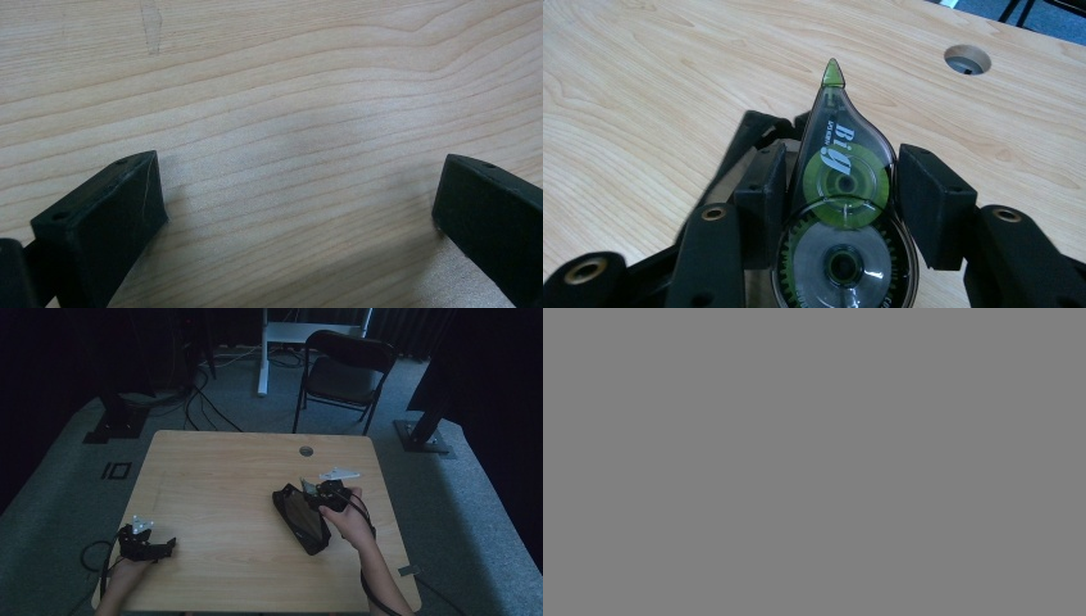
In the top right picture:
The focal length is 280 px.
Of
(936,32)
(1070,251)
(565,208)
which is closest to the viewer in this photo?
(1070,251)

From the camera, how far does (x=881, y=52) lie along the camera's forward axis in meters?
0.319

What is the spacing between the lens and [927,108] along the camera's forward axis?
0.899ft

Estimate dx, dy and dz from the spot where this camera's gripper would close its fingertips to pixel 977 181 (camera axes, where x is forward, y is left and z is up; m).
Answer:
(0.120, -0.128, -0.017)

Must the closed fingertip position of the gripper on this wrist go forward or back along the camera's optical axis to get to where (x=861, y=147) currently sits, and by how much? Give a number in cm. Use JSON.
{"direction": "back", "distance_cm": 2.4}

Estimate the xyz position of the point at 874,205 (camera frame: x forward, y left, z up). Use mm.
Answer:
(80, -17, -15)

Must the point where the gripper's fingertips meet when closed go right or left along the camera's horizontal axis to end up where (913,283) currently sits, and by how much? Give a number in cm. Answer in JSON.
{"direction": "right", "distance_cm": 1.9}

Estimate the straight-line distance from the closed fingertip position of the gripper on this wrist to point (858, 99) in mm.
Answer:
185

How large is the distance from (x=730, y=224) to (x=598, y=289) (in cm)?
2.5

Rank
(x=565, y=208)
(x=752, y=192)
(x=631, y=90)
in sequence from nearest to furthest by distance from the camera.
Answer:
(x=752, y=192) < (x=565, y=208) < (x=631, y=90)

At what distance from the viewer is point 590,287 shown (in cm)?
4.8

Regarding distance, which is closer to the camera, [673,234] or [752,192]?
[752,192]

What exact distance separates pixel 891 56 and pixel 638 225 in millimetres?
298

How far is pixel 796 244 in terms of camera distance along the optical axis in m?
0.078

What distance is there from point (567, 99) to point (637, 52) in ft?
0.299

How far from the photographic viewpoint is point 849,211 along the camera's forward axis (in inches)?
3.12

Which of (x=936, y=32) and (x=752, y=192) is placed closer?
(x=752, y=192)

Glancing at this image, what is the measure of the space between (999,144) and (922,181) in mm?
218

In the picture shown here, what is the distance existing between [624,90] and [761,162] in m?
0.294

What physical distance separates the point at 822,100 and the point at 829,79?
10 mm

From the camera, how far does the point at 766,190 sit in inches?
2.83

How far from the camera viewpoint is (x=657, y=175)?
0.246 m

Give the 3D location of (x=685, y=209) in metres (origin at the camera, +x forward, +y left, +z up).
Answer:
(0.229, 0.106, -0.046)

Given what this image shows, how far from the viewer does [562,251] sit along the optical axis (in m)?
0.215

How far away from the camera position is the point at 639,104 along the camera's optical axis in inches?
11.44

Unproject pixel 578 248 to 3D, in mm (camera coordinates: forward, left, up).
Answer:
(216, 184, -74)

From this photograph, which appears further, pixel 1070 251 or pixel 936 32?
pixel 936 32
